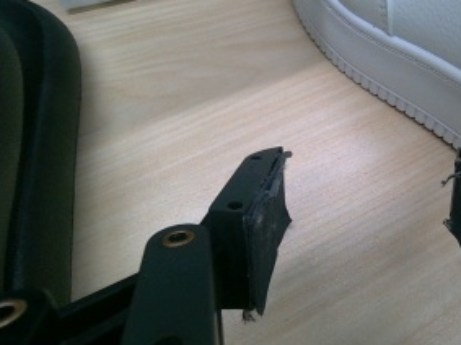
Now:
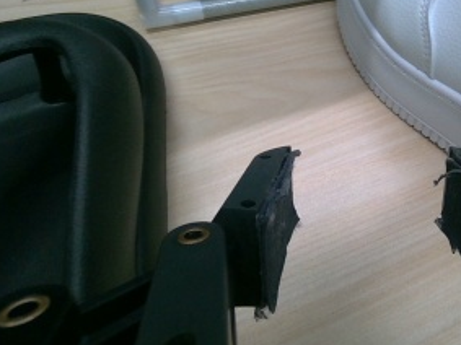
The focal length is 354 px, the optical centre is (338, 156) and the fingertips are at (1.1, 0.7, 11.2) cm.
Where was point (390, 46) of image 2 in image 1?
[341, 3]
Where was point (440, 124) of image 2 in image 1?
[406, 89]
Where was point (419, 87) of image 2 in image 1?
[377, 47]
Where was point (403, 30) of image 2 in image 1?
out of view
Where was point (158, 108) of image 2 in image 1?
[69, 93]
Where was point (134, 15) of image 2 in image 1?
out of view
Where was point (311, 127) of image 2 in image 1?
[260, 105]
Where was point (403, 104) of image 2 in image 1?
[363, 71]
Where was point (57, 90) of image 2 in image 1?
out of view
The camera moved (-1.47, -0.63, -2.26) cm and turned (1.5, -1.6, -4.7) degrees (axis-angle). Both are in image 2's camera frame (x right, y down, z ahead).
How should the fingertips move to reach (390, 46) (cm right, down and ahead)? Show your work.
Match in image 1: (341, 3)
Lens distortion: small
Without the rotation = (341, 3) rotated by (-1.5, 1.6, 4.7) degrees = (363, 15)
Shift in y = 15 − 46 = -31 px
Pixels from centre = 15 − 156 = -141 px
Depth = (focal length × move down − pixels from centre × move ahead) / shift = (354 × (-0.63) − (-141) × (-2.26)) / (-31) = (-223.02 − 318.66) / (-31) = -541.68 / (-31) = 17.5 cm
Right of the camera = (x − centre x) × depth / focal length = (390 − 338) × 17.5 / 354 = 2.6 cm
Down from the camera = (y − centre y) × depth / focal length = (46 − 156) × 17.5 / 354 = -5.4 cm
Offset = (right, down, depth) − fingertips = (2.6, -5.4, 17.5) − (1.1, 0.7, 11.2) = (1.5, -6.1, 6.3) cm
Would closing now pinch that exact spot? no
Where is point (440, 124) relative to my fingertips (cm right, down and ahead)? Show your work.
Match in image 1: (406, 89)
Lens distortion: small
Without the rotation = (406, 89) rotated by (-1.5, 1.6, 4.7) degrees = (421, 104)
Shift in y = 104 − 124 = -20 px
Pixels from centre = 104 − 156 = -52 px
Depth = (focal length × move down − pixels from centre × move ahead) / shift = (354 × (-0.63) − (-52) × (-2.26)) / (-20) = (-223.02 − 117.52) / (-20) = -340.54 / (-20) = 17.0 cm
Right of the camera = (x − centre x) × depth / focal length = (440 − 338) × 17.0 / 354 = 4.9 cm
Down from the camera = (y − centre y) × depth / focal length = (124 − 156) × 17.0 / 354 = -1.5 cm
Offset = (right, down, depth) − fingertips = (4.9, -1.5, 17.0) − (1.1, 0.7, 11.2) = (3.8, -2.2, 5.8) cm
Would closing now pinch that exact spot? no
